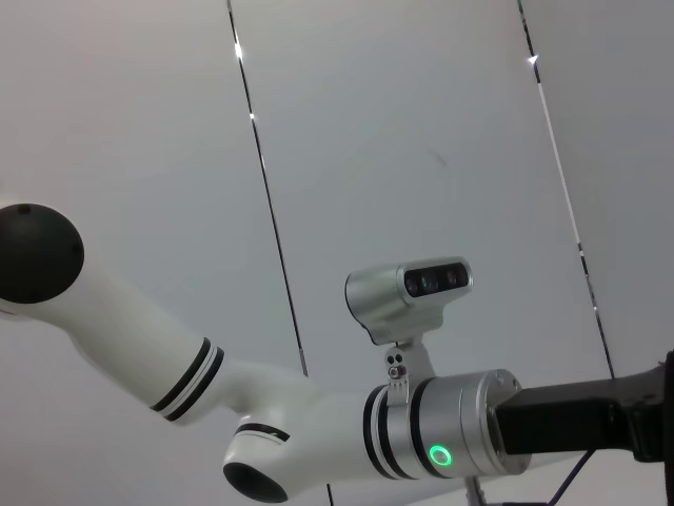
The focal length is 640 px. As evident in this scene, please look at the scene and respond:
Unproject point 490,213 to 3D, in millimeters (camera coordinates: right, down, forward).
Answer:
(202, -57, 882)

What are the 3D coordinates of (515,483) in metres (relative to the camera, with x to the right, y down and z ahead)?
(0.219, 0.292, 0.821)

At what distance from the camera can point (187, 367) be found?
452 mm

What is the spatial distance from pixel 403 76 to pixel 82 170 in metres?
0.440

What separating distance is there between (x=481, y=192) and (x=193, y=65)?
1.386 feet

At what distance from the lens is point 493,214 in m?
0.882

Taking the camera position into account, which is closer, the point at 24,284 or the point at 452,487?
the point at 24,284

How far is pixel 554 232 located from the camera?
0.892 m

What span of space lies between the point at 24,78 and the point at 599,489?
0.855 metres

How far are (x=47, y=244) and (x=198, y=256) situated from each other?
15.77 inches

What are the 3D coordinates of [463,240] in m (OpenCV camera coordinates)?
(0.164, -0.019, 0.872)

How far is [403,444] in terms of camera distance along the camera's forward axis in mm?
415

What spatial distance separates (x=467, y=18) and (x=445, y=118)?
150 millimetres

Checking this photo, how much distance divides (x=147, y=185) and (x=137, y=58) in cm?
16.7

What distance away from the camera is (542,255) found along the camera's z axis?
0.886m

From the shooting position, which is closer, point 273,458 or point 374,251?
point 273,458

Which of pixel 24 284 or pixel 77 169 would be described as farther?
pixel 77 169

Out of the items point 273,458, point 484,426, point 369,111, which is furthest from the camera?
point 369,111

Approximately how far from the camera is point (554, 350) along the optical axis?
87.5cm

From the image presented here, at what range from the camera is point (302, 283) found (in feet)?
2.734

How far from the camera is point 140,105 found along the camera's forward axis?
82.4 centimetres

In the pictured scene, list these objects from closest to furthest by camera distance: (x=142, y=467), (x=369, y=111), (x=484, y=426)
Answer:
(x=484, y=426) → (x=142, y=467) → (x=369, y=111)

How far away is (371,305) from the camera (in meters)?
0.430
